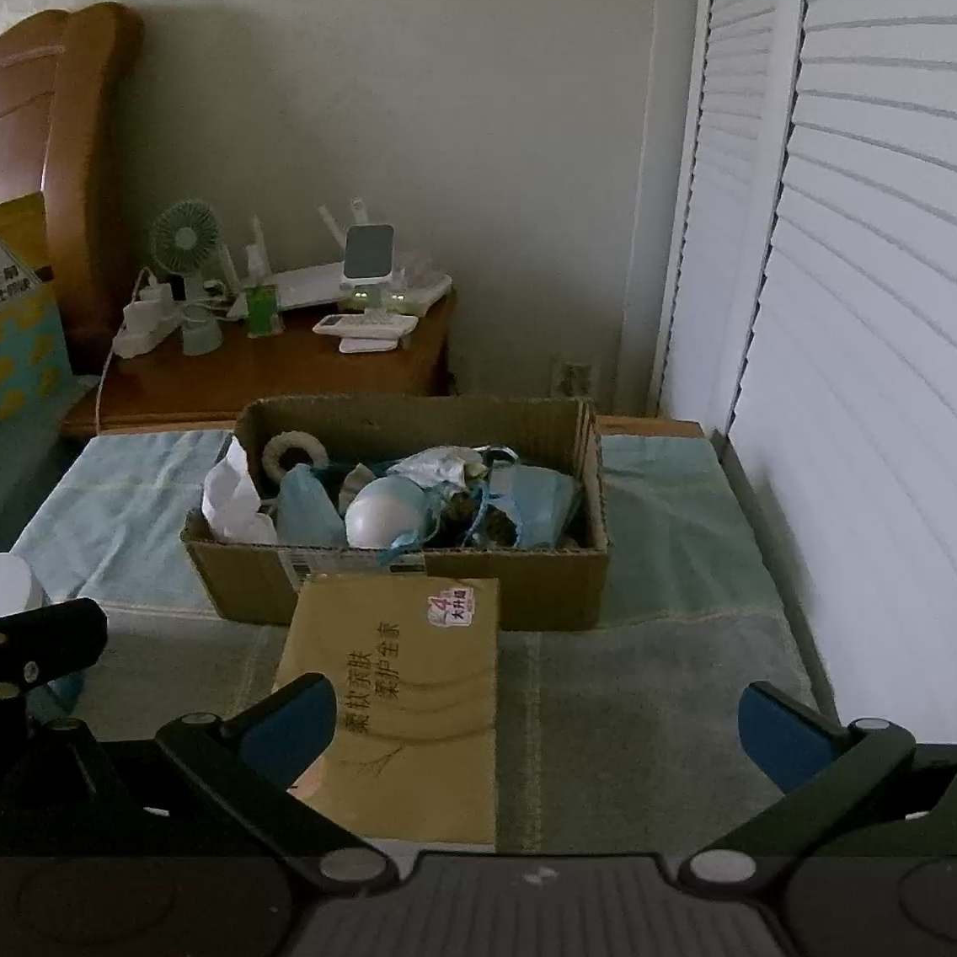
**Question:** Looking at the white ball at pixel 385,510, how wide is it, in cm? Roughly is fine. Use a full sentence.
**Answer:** The physical width of the white ball at pixel 385,510 comes out to 4 cm.

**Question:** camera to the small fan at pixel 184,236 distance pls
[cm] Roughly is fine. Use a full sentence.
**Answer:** The range from the camera to the small fan at pixel 184,236 is 66 cm.

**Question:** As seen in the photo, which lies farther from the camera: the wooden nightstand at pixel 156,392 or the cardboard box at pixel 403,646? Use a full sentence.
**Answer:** Of the wooden nightstand at pixel 156,392 and the cardboard box at pixel 403,646, the one sitting further away is the wooden nightstand.

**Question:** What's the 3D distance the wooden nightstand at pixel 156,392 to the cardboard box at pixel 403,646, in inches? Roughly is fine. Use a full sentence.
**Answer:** The cardboard box at pixel 403,646 lies at a distance from the wooden nightstand at pixel 156,392 of about 25 in.

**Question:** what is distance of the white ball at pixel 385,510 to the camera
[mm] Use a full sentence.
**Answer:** Along the camera's viewing axis, the white ball at pixel 385,510 is 310 mm out.

